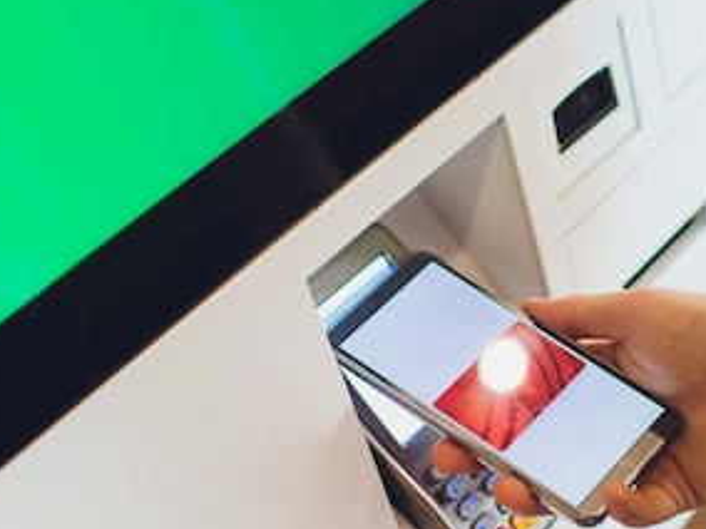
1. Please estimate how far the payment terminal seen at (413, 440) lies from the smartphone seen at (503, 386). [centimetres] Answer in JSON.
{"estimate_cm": 4.3}
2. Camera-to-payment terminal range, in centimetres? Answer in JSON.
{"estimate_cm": 98.2}
